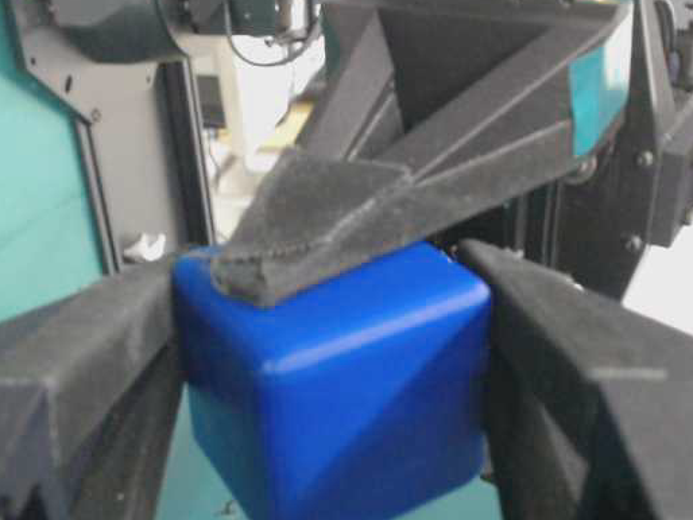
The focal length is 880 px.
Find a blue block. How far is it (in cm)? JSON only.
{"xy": [340, 395], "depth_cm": 12.2}
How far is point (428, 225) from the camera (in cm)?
14.7
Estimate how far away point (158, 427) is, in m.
0.128
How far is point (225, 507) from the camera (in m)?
0.637
